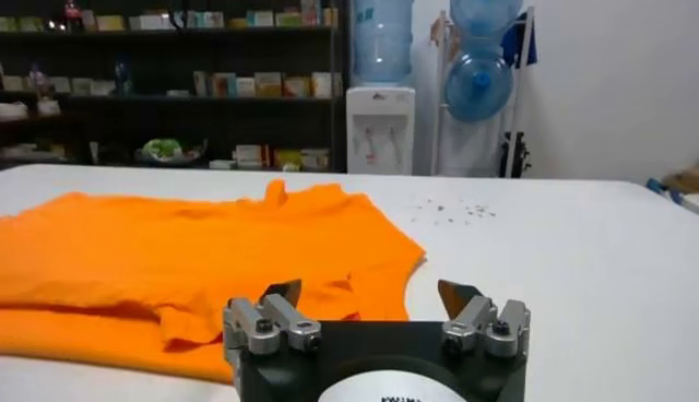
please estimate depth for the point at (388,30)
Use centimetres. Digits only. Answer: 151.3
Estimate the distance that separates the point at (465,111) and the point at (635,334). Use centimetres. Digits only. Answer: 134.8
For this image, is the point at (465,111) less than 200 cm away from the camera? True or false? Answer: True
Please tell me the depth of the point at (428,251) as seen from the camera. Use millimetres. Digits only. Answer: 393
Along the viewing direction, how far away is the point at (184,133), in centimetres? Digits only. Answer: 212.0
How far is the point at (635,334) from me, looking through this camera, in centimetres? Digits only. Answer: 26.8
